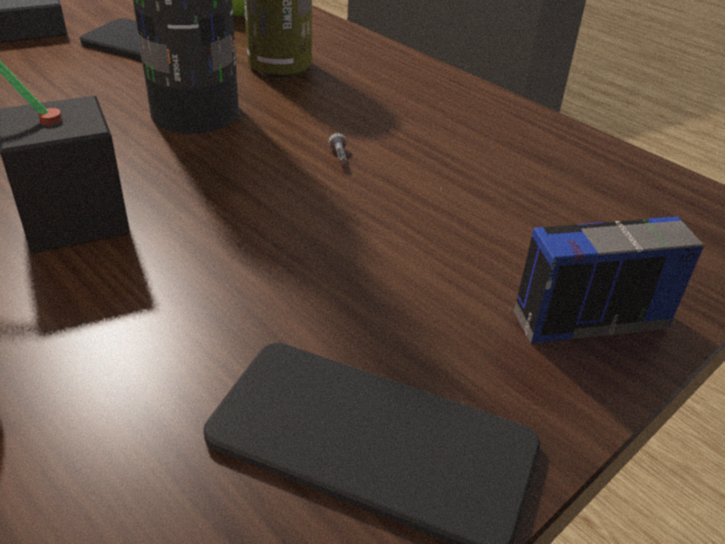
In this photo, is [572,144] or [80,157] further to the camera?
[572,144]

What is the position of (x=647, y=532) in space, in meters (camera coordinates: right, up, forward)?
(0.551, -0.504, 1.398)

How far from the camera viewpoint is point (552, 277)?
394 millimetres

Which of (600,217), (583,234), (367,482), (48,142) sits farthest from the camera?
(600,217)

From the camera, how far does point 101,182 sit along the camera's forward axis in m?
0.459

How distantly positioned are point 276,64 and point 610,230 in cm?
39.2

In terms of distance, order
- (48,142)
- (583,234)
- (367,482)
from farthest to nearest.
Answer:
(48,142), (583,234), (367,482)

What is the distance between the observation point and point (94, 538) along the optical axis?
0.318 m

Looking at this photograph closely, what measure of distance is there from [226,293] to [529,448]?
20.4 cm

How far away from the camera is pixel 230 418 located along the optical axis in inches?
14.26

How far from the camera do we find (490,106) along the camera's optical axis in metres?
0.668

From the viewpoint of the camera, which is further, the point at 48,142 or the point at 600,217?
the point at 600,217

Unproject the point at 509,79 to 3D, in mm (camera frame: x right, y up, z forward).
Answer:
(458, 598, 2247)

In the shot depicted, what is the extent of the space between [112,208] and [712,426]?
152.8cm

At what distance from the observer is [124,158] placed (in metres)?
0.567

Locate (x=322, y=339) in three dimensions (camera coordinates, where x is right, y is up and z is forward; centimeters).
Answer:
(-2.3, -3.9, 42.1)

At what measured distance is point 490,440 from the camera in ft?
1.178

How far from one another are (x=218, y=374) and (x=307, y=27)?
0.401 meters

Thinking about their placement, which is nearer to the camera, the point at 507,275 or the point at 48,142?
the point at 48,142

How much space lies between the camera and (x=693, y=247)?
40.0 centimetres

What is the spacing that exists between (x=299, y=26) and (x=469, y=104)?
173 mm

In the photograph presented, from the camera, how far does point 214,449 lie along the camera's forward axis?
13.94 inches

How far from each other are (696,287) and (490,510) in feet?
0.781
